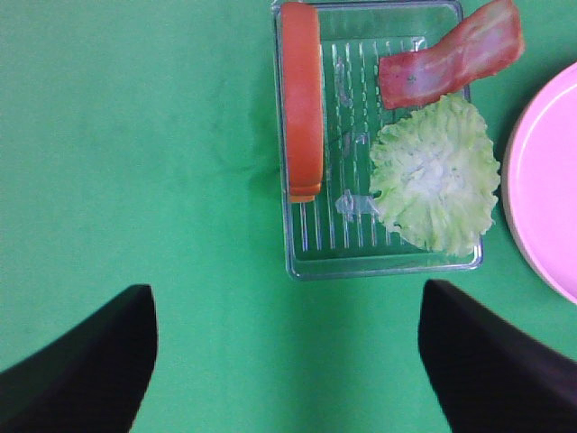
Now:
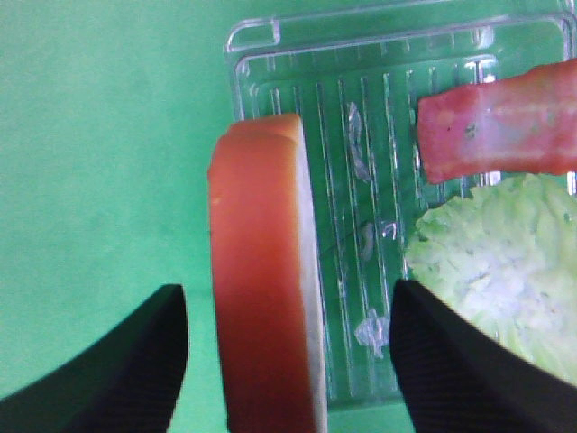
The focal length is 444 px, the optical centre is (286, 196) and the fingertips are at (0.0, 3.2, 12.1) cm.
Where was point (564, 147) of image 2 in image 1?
[458, 73]
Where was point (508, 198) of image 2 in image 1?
[432, 115]
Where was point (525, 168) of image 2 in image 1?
[440, 95]
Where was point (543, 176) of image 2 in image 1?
[449, 94]
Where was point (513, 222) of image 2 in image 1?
[435, 129]
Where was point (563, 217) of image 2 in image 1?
[459, 113]
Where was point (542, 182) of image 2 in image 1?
[449, 97]
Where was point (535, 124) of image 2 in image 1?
[445, 68]
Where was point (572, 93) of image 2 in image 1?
[460, 41]
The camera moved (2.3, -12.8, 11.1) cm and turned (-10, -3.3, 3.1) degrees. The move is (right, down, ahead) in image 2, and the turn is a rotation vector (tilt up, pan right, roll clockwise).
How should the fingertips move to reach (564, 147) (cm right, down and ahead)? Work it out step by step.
In image 1: (458, 73)
Lens distortion: small
Without the rotation = (458, 73) rotated by (10, 3.3, -3.1) degrees = (492, -31)
Disparity in y = -31 − 147 = -178 px
Pixels from centre = -31 − 196 = -227 px
Depth = (focal length × move down − pixels from centre × move ahead) / disparity = (444 × (-12.8) − (-227) × 11.1) / (-178) = (-5683.2 − (-2519.7)) / (-178) = -3163.5 / (-178) = 17.8 cm
Right of the camera = (x − centre x) × depth / focal length = (564 − 286) × 17.8 / 444 = 11.1 cm
Down from the camera = (y − centre y) × depth / focal length = (147 − 196) × 17.8 / 444 = -2.0 cm
From the fingertips = (right, down, depth) − fingertips = (11.1, -2.0, 17.8) − (0.0, 3.2, 12.1) = (11.1, -5.2, 5.7) cm
Is that point where the fingertips would close? no
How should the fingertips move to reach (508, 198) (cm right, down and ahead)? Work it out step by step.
In image 1: (432, 115)
Lens distortion: small
Without the rotation = (432, 115) rotated by (10, 3.3, -3.1) degrees = (462, 19)
Disparity in y = 19 − 198 = -179 px
Pixels from centre = 19 − 196 = -177 px
Depth = (focal length × move down − pixels from centre × move ahead) / disparity = (444 × (-12.8) − (-177) × 11.1) / (-179) = (-5683.2 − (-1964.7)) / (-179) = -3718.5 / (-179) = 20.8 cm
Right of the camera = (x − centre x) × depth / focal length = (508 − 286) × 20.8 / 444 = 10.4 cm
Down from the camera = (y − centre y) × depth / focal length = (198 − 196) × 20.8 / 444 = 0.1 cm
From the fingertips = (right, down, depth) − fingertips = (10.4, 0.1, 20.8) − (0.0, 3.2, 12.1) = (10.4, -3.1, 8.7) cm
Is that point where the fingertips would close? no
